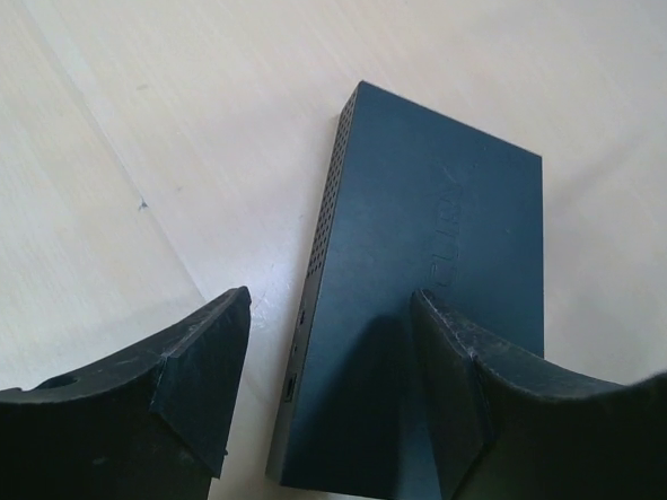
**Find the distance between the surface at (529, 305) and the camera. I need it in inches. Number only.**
7.0

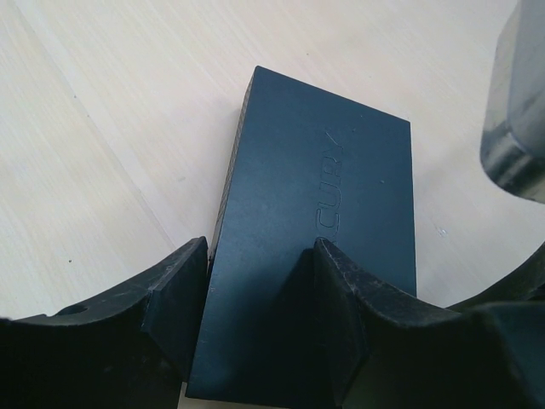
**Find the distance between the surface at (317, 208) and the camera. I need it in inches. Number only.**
6.0

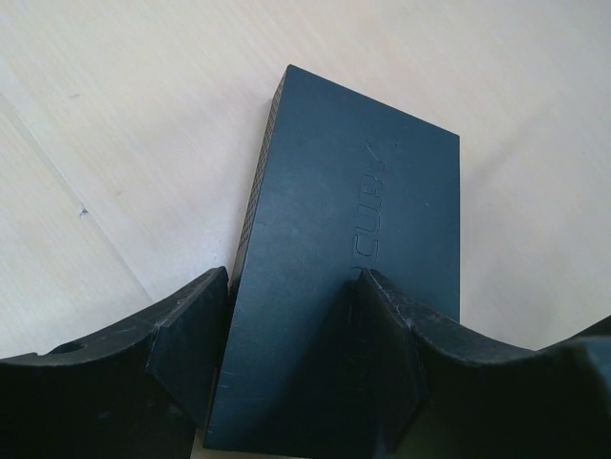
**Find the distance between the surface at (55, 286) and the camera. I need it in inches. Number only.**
5.3

